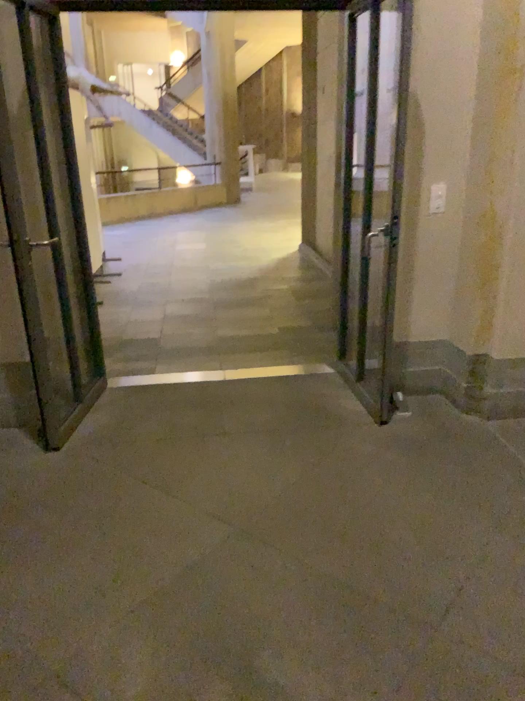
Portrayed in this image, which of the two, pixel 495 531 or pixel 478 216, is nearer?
pixel 495 531

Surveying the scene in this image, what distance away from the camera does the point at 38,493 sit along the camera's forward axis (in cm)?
261

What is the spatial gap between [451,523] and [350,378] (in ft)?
4.37

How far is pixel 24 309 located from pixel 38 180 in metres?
0.62

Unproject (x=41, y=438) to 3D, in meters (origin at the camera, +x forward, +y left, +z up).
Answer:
(3.03, 1.15, -0.50)

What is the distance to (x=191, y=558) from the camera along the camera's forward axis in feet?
7.15

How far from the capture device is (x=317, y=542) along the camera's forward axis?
2246mm

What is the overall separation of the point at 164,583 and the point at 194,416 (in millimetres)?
1307

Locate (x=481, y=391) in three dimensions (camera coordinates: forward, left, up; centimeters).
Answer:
(320, -121, -27)

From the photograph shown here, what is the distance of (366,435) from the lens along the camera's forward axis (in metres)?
3.04

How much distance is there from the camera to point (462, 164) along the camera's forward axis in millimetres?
3078

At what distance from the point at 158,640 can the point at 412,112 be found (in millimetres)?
2662

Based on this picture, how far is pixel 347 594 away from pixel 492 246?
6.23 feet

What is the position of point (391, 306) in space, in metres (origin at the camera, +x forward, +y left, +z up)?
(3.34, -0.74, 0.21)

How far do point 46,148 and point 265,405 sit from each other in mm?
1820

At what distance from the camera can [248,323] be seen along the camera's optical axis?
15.8ft

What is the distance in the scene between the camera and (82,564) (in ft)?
7.08

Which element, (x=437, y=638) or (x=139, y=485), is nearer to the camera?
(x=437, y=638)

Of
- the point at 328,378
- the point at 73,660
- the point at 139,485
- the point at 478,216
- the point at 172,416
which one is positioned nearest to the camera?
the point at 73,660

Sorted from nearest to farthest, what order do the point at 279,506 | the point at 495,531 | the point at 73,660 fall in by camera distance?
1. the point at 73,660
2. the point at 495,531
3. the point at 279,506

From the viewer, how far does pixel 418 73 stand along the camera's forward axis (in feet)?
9.64

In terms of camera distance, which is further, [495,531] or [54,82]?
[54,82]

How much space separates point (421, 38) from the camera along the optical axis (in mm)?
2883
